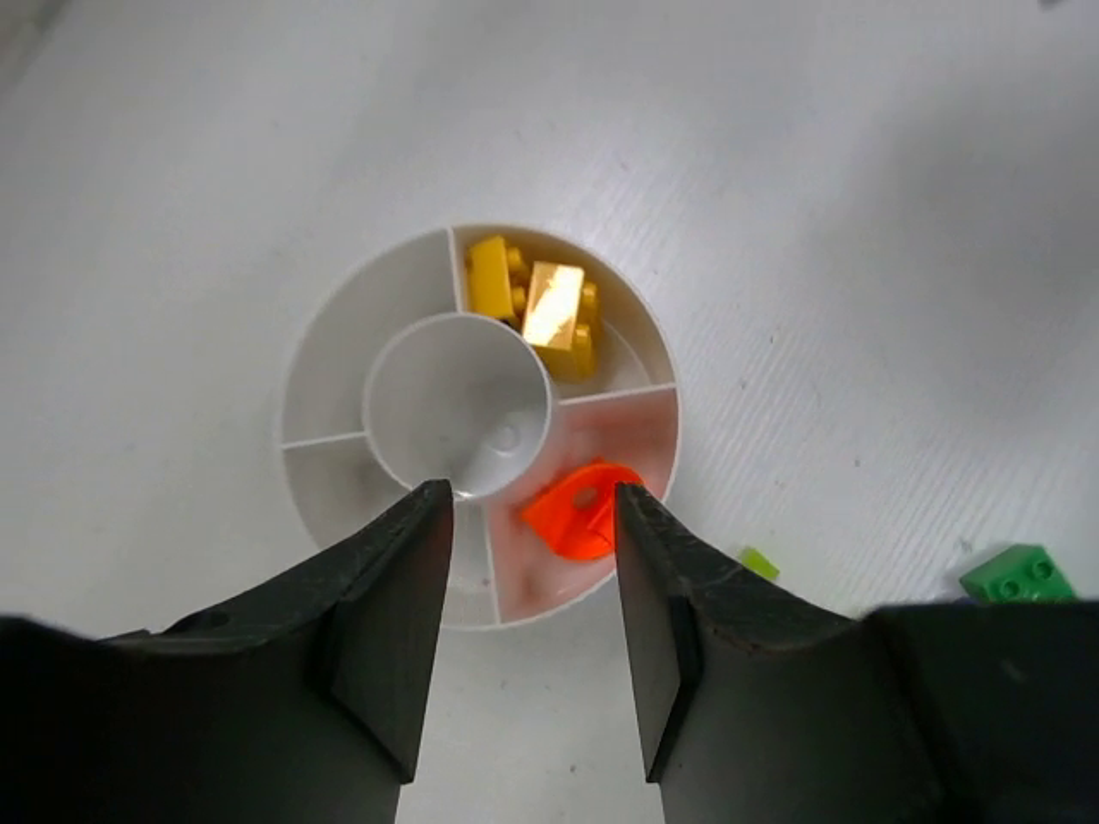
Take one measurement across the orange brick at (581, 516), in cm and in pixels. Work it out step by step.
True size ≈ 4.5 cm
Edges: (550, 548), (629, 469)
Size in pixels = √((629 - 550)² + (548 - 469)²) = 112 px
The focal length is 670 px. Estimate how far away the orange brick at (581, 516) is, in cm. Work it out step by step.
Depth = focal length × true size / size in pixels = 670 × 4.5 / 112 = 26.9 cm
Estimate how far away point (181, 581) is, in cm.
33.3
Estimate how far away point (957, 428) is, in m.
0.31
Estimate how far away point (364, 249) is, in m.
0.35
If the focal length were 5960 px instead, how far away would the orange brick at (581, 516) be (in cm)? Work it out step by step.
Depth = focal length × true size / size in pixels = 5960 × 4.5 / 112 = 239.5 cm
